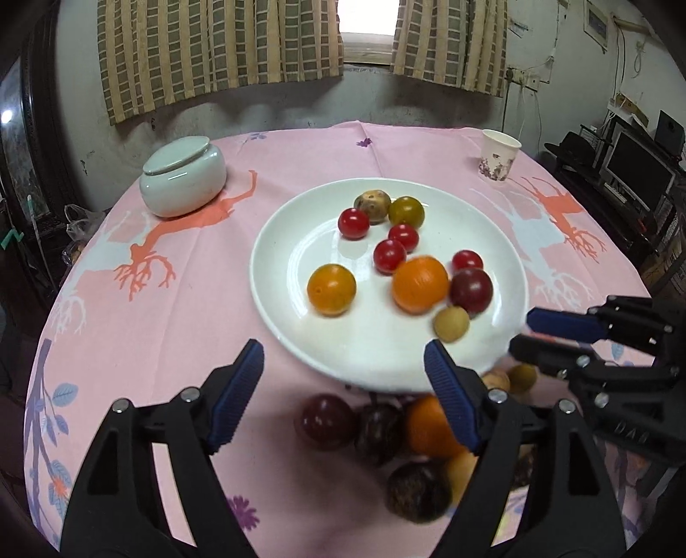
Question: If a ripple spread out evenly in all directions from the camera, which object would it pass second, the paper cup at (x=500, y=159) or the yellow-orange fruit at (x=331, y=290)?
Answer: the paper cup

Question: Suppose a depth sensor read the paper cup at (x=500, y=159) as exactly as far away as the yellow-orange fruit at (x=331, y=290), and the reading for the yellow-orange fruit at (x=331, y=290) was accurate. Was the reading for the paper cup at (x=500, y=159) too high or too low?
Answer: too low

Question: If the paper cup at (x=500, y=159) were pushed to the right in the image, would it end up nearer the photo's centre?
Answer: no

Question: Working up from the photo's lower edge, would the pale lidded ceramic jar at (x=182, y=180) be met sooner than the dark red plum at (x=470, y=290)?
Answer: no

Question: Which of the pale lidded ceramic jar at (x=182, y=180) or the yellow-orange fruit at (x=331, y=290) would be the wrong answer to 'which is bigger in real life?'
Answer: the yellow-orange fruit

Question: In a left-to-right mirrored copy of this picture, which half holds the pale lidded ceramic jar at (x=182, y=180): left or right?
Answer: right

